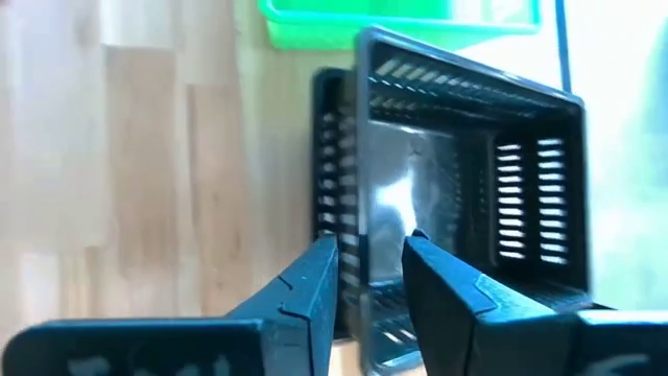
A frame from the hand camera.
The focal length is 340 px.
Report the depth value at the spot at pixel (x=269, y=215). Use centimeters. Format: JSON
Answer:
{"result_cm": 23.1}
Is the spot at pixel (x=167, y=47) nearer to the point the photo was taken from than the spot at pixel (x=642, y=49)? Format: JSON
Answer:
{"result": true}
Give me the range from the camera to the spot at pixel (x=501, y=311). Use centimeters. Format: JSON
Answer:
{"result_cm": 6.1}
distance from camera to the spot at pixel (x=112, y=140), in centimeters? Format: JSON
Answer:
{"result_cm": 19.9}
I want to know how far the spot at pixel (x=501, y=311) is from the spot at pixel (x=269, y=215). Use centimeters. Format: JSON
Answer:
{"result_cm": 18.7}
Please compare the spot at pixel (x=14, y=74) and the spot at pixel (x=458, y=273) and say which is nearer to the camera. Format: JSON
Answer:
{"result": "spot at pixel (x=458, y=273)"}
Give me the direct distance from the spot at pixel (x=458, y=273) to the spot at pixel (x=167, y=47). Use centimeters. Format: JSON
Answer:
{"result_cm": 22.0}
